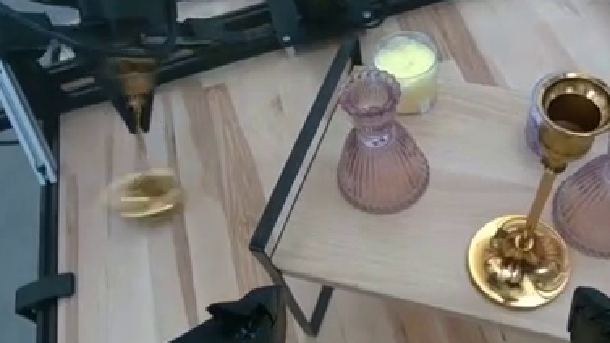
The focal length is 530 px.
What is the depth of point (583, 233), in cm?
34.7
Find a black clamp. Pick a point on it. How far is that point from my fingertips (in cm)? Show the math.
Where the fingertips would meet: pixel (432, 310), depth ≈ 10.9 cm
Black clamp: pixel (50, 288), depth ≈ 54.1 cm
Forward = object depth − fingertip depth = 54.1 − 10.9 = 43.2 cm
Right of the fingertips ≈ -35.6 cm
Down from the fingertips ≈ 5.2 cm
Straight-line distance = √(forward² + right² + down²) = √(43.2² + (-35.6)² + 5.2²) = 56.2 cm
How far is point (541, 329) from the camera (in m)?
0.33
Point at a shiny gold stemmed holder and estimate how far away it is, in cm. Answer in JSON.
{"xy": [518, 261], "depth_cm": 34.3}
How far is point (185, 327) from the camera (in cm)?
51.2
